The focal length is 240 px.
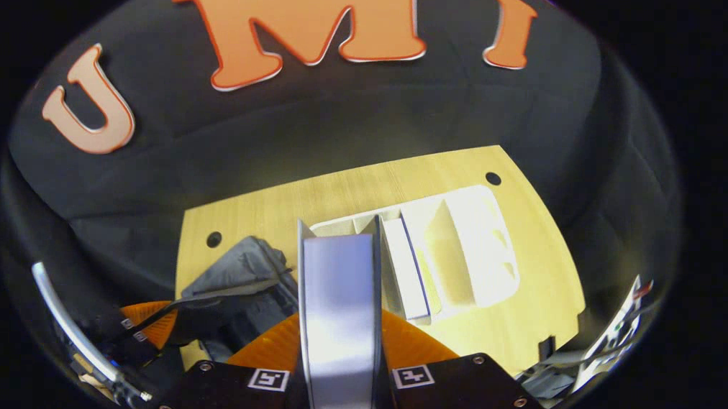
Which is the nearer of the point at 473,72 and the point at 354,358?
the point at 354,358

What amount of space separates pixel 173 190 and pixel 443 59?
0.750m

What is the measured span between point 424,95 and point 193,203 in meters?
0.719

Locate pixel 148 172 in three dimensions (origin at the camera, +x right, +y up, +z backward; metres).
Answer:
(-0.529, 0.105, -0.383)

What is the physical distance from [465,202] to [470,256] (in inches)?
4.26

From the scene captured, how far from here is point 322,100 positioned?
383mm

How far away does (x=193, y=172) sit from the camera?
17.86 inches

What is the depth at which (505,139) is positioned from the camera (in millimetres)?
675

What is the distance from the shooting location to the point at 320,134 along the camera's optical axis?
475mm

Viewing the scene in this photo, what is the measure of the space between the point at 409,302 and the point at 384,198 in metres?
0.400

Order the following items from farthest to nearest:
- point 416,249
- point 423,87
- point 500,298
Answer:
point 416,249 > point 423,87 > point 500,298

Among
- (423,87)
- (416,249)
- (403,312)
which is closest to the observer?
(403,312)

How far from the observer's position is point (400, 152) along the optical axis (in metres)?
0.634

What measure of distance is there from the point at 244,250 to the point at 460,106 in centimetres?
66.2

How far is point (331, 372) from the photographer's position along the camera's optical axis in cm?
7.9

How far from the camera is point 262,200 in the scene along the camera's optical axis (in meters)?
0.633

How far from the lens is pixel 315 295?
9.8cm

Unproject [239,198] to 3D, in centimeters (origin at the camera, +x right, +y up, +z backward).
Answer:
(-38.1, 2.7, -63.9)

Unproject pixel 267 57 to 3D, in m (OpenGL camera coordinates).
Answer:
(-0.134, 0.255, -0.259)

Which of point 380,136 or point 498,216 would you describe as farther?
point 380,136

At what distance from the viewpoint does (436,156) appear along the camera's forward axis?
0.704 m

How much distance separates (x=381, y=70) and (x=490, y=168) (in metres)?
0.519

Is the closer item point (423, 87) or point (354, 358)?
point (354, 358)
